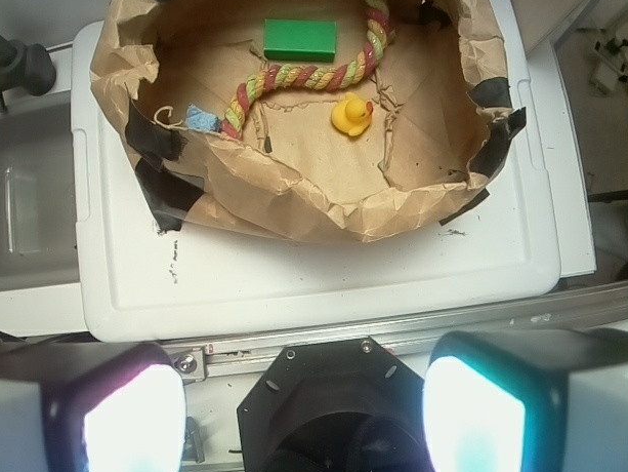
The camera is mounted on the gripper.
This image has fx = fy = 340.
Camera distance of the surface at (141, 257)? Tell me briefly. About 281 mm from the camera.
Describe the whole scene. An open brown paper bag patched with black tape sits on a white plastic surface, holding a green block, a colorful braided rope, a yellow rubber duck and a small blue object. Below it are a metal rail and a black part, with a glowing gripper finger on each side. A grey basin-like area is visible on the left.
Does the surface at (2, 256) fall at a range of less than 660 mm from the camera? Yes.
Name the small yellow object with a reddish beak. It is a toy rubber duck.
Is the separation between the yellow duck @ (350, 115) and the camera under 100 mm? No.
What is the true 3D distance from the surface at (2, 256) to the yellow duck @ (350, 115)? Answer in a sentence. That's roughly 360 mm.
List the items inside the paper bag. Green block, braided rope, rubber duck, small blue object
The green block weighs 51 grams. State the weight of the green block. 51 grams
